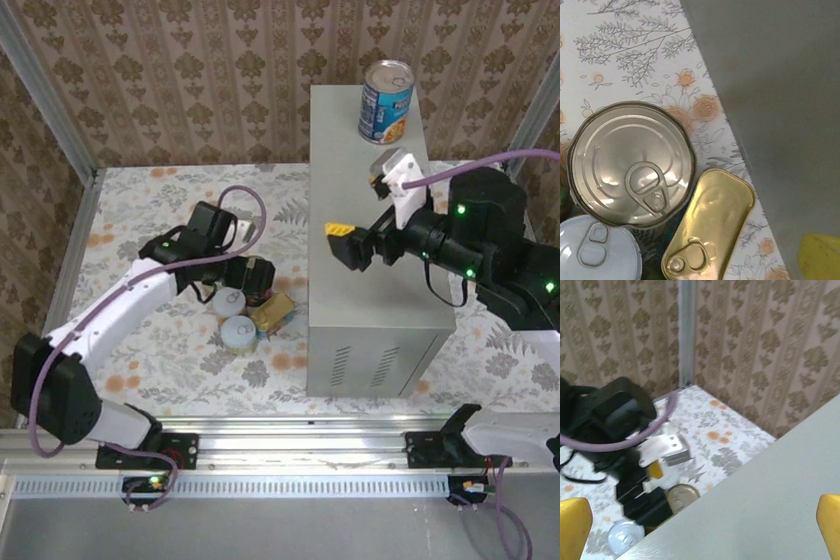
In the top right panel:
Q1. In order to align with the white lid near (590, 262), should the arm translate left or right?
A1. left

Q2. does the gripper need to shift left to line up with the big can lid near (631, 165)
A2. yep

Q3. Where is the gold tin near (709, 230) left-right relative to the gripper fingers, and how far?
A3. right by 1.3 inches

Q4. How far away from the viewer does the white lid near (590, 262) sit?
A4. approximately 7.0 inches

